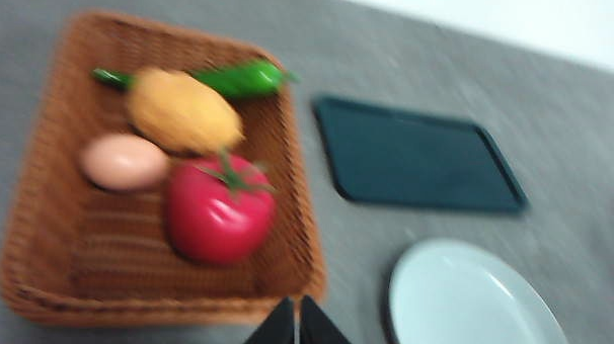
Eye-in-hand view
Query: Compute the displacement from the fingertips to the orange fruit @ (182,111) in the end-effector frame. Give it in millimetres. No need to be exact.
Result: 92 mm left, 9 mm up and 262 mm forward to get there.
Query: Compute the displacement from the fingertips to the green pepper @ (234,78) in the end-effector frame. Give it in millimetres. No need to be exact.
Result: 59 mm left, 28 mm up and 330 mm forward to get there.
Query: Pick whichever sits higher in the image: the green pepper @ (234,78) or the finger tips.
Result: The green pepper @ (234,78) is higher in the image.
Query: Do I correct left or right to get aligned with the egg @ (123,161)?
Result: Hmm, left.
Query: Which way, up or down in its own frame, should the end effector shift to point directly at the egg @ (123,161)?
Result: In the gripper's own frame, pointing straight at the egg @ (123,161) requires the gripper to move down.
